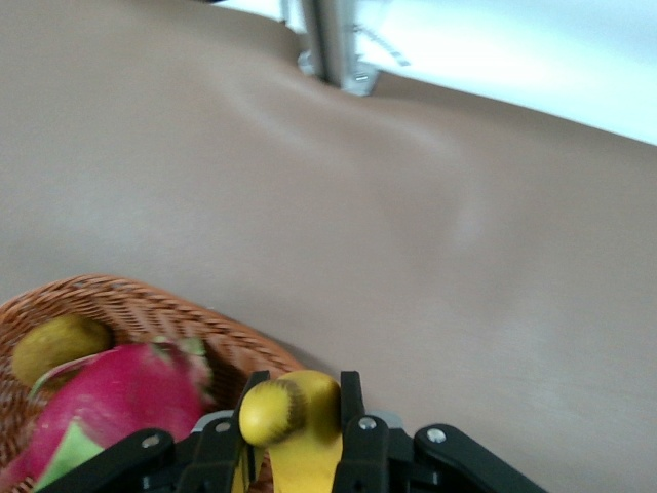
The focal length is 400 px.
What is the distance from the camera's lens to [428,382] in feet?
1.112

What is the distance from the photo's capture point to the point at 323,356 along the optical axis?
35.1 cm

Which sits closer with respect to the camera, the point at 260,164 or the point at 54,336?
the point at 54,336

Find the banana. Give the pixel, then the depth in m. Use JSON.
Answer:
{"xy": [293, 425], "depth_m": 0.118}

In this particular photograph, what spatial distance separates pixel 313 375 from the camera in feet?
0.462

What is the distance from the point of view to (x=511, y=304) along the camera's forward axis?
34.7cm

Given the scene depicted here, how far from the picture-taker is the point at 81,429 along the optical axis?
24.4cm

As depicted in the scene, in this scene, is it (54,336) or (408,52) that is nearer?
(54,336)

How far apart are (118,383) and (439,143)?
1.107 ft

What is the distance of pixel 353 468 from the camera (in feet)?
0.294

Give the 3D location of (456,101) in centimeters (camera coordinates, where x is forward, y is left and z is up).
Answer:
(39.4, -12.5, 14.7)

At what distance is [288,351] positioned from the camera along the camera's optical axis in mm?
354

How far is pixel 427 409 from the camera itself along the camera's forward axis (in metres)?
0.334

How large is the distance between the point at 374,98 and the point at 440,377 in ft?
0.903

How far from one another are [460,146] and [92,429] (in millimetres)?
373

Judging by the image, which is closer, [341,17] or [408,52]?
[341,17]

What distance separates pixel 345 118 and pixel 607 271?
0.279 m

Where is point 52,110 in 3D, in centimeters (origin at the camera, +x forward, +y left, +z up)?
(43.0, 30.4, 15.1)
